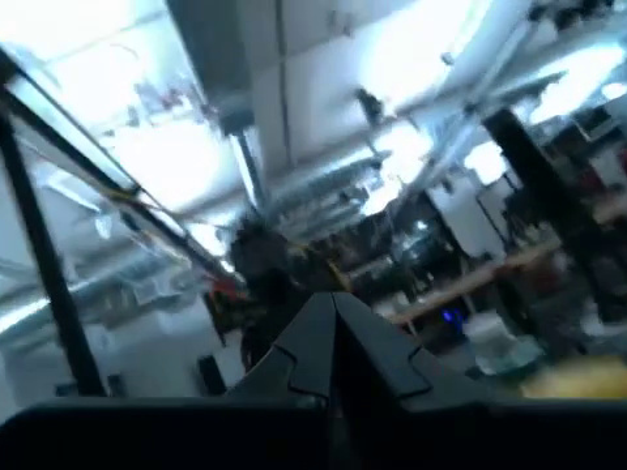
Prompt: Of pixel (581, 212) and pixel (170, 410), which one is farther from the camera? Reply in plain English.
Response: Pixel (581, 212), it's more distant.

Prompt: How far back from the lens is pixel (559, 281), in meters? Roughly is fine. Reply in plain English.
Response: Looks like 2.6 meters.

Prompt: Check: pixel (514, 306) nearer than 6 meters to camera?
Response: yes

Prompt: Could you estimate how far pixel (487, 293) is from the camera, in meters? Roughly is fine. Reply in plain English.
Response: 2.6 meters from the camera.

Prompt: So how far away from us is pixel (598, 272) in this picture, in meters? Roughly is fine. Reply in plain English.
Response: Roughly 1.7 meters.

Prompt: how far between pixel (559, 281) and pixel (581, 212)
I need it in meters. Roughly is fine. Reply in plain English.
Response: I'd say 1.1 meters.

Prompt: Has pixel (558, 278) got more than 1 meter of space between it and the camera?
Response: yes

